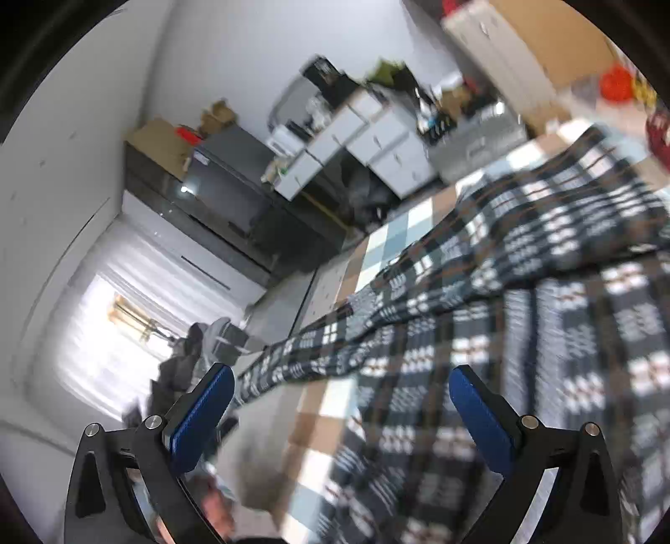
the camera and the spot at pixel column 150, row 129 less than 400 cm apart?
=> Yes.
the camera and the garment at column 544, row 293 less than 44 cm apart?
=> Yes.
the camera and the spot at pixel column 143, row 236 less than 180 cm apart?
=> No.
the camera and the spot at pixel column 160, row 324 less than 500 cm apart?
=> Yes.
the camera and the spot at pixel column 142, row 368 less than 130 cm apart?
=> No.
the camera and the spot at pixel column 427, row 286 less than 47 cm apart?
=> Yes.
